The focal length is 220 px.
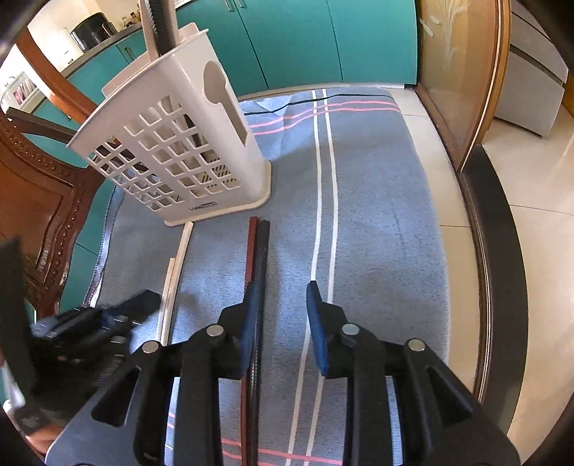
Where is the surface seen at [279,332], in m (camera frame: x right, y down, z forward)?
(-0.004, 0.071, 0.146)

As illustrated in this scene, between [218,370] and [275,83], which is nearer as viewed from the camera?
[218,370]

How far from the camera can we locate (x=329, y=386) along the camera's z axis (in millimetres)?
119

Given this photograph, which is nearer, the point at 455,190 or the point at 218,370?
the point at 218,370

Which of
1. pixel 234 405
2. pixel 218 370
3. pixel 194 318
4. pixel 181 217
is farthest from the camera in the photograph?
pixel 181 217

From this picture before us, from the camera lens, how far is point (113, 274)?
0.718 feet

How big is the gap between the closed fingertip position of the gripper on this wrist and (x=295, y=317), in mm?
31

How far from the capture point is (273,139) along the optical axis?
23.6 cm

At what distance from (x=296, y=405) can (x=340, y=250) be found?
0.119 metres

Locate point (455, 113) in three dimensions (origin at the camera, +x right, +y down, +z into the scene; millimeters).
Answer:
(644, -447, 546)

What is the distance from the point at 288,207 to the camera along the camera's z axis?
19.1 cm

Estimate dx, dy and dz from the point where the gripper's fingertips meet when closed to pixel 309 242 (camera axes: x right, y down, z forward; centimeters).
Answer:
(1.8, -2.9, 4.1)

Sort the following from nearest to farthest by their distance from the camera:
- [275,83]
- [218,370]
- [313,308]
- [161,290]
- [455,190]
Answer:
1. [218,370]
2. [313,308]
3. [161,290]
4. [455,190]
5. [275,83]

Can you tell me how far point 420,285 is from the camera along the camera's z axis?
0.408 ft

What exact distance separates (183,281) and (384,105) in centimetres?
28.9

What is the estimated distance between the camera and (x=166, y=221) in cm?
23.2

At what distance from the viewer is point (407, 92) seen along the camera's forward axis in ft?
2.895

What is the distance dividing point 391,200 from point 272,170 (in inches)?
4.64

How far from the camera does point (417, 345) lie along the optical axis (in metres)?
0.063

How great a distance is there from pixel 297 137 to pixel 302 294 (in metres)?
0.162

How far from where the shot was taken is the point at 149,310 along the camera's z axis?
0.151 metres

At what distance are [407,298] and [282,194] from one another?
0.136 meters

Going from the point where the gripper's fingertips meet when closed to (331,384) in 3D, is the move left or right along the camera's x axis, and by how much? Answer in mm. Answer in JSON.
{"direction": "right", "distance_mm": 30}

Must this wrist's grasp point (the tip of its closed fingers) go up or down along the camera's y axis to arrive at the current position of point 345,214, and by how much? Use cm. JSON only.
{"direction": "up", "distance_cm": 5.1}

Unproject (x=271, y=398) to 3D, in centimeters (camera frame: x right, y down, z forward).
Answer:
(-0.9, 11.7, 12.4)

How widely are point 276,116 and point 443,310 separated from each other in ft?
0.881

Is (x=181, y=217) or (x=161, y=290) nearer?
(x=161, y=290)
